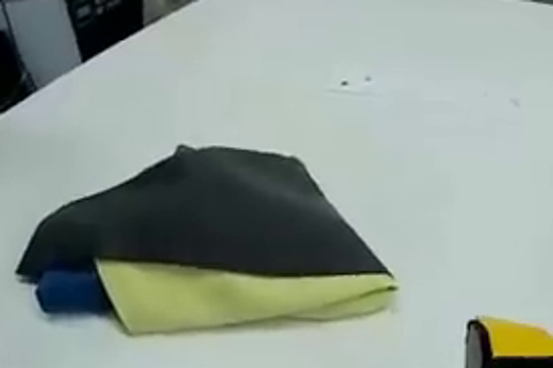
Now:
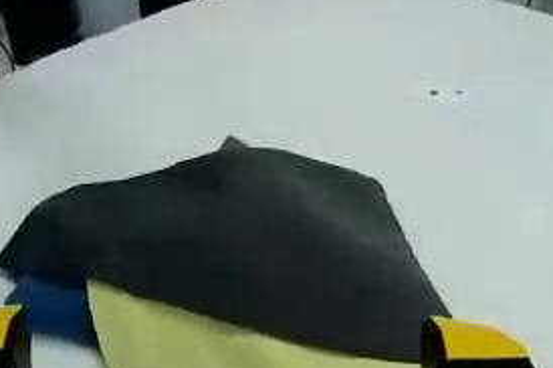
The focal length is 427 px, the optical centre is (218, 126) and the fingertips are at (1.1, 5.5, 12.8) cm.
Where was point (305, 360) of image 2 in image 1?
[263, 286]
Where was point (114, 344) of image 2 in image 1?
[125, 305]
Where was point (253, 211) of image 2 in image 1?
[209, 193]
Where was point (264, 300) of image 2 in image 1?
[229, 250]
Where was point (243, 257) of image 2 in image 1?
[205, 223]
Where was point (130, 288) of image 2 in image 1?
[133, 259]
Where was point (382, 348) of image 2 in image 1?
[317, 270]
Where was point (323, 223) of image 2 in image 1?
[259, 192]
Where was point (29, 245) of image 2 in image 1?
[41, 252]
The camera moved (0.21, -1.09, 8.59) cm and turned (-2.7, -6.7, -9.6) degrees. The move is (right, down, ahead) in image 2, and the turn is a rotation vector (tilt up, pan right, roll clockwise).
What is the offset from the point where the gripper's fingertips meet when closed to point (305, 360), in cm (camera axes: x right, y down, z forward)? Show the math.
In image 1: (263, 286)
Lens distortion: too large to triangulate
Depth by eye ≈ 16.7 cm
Right of the camera ≈ 3.9 cm
Down from the camera ≈ 10.4 cm
Offset = (right, down, depth) − fingertips = (3.9, 10.4, 16.7) − (1.1, 5.5, 12.8) = (2.8, 4.9, 3.9) cm
If I closed now, would that point be between the fingertips? no
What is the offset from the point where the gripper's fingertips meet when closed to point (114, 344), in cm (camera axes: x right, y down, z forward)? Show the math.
In image 1: (125, 305)
Lens distortion: too large to triangulate
Depth by eye ≈ 18.3 cm
Right of the camera ≈ -5.1 cm
Down from the camera ≈ 10.5 cm
Offset = (right, down, depth) − fingertips = (-5.1, 10.5, 18.3) − (1.1, 5.5, 12.8) = (-6.2, 5.0, 5.5) cm
If I closed now, would that point be between the fingertips? no
